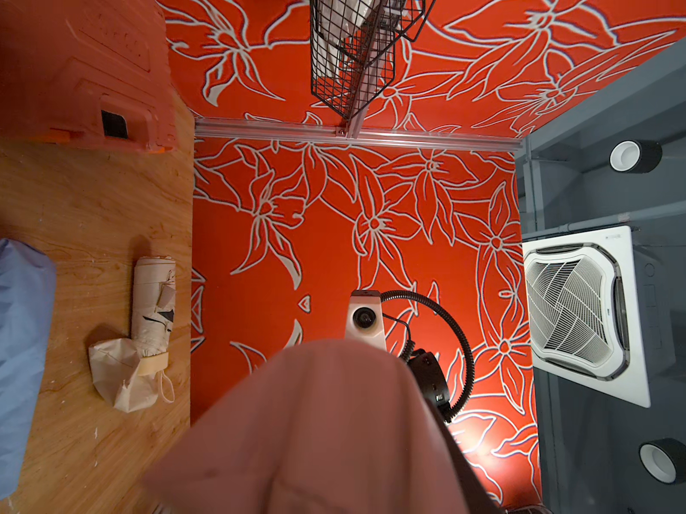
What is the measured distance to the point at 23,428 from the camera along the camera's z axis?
213 mm

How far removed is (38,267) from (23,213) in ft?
0.212

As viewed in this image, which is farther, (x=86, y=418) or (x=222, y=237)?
(x=222, y=237)

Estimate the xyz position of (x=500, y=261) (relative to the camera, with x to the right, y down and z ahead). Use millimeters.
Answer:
(443, 10, 783)

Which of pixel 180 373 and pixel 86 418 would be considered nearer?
pixel 86 418

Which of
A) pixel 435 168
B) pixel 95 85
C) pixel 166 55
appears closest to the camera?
pixel 95 85

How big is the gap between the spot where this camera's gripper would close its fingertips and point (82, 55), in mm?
320

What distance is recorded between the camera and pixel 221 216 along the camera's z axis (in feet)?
2.245

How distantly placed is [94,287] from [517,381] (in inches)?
36.24

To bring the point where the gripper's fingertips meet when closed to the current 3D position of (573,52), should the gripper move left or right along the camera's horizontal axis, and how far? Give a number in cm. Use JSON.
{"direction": "right", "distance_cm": 41.0}

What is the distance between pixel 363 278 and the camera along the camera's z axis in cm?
72.5

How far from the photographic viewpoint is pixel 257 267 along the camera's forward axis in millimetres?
691

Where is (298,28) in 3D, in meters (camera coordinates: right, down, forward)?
(-0.068, -0.330, 0.440)

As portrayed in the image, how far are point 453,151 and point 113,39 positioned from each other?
2.397 feet

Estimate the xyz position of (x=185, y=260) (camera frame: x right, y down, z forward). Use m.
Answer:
(-0.309, 0.006, 0.588)

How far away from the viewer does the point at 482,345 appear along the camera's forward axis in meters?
0.765

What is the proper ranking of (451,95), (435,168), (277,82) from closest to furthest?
(277,82)
(451,95)
(435,168)

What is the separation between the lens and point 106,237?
13.73 inches

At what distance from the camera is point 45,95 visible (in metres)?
0.222

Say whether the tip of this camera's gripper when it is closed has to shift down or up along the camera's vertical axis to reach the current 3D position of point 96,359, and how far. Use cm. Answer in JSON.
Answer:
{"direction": "down", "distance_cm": 5.2}

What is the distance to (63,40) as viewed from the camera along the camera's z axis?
220mm

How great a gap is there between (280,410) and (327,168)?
68.7 cm

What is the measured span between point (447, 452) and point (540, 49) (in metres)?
0.646

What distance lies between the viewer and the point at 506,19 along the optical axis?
1.375 ft

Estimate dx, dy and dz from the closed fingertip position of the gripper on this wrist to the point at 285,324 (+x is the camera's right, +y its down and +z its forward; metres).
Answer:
(-0.138, 0.101, 0.595)

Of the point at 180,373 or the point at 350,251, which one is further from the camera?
the point at 350,251

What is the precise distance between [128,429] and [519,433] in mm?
876
